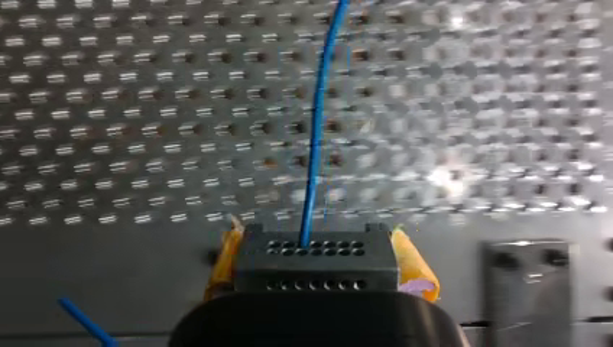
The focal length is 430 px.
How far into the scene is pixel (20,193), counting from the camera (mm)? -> 246 mm.
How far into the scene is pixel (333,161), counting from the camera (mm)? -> 250 mm.
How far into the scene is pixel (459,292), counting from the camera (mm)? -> 259 mm.
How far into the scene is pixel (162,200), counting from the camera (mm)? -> 249 mm.
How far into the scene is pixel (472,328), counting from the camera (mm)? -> 260 mm.
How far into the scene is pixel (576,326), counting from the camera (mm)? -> 259 mm.
